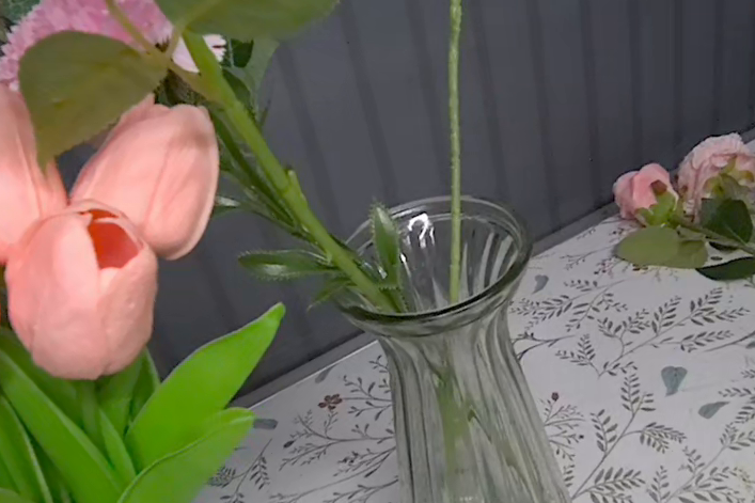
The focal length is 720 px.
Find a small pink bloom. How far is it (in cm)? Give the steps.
Position in the image: (80, 271)
Endpoints: (82, 201), (82, 378)
Size in pixels = 378 − 201 = 177 px
Actual size ≈ 4.1 cm
Depth = focal length × actual size / size in pixels = 720 × 4.1 / 177 = 16.7 cm
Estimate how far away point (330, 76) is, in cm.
56.6
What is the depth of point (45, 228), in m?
0.171
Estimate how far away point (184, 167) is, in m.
0.200
